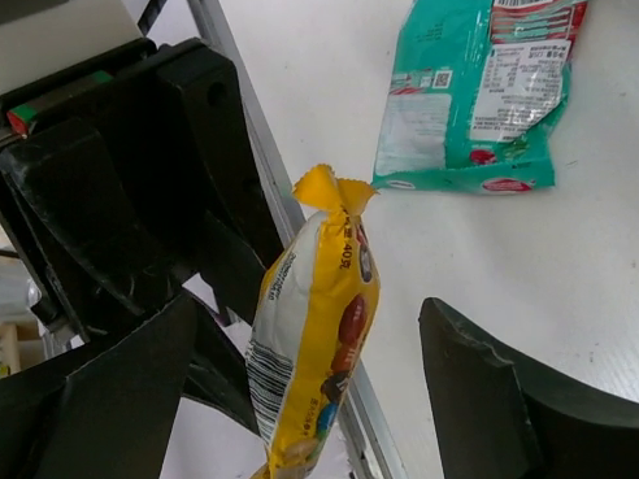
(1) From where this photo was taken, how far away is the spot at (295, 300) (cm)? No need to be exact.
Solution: 15
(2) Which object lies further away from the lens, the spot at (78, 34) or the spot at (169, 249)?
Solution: spot at (169, 249)
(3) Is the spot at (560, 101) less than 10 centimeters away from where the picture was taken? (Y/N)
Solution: N
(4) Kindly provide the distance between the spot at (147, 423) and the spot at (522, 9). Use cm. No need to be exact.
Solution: 31
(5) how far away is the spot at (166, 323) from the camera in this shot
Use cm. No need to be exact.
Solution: 12
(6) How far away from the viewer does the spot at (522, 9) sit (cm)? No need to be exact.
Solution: 30
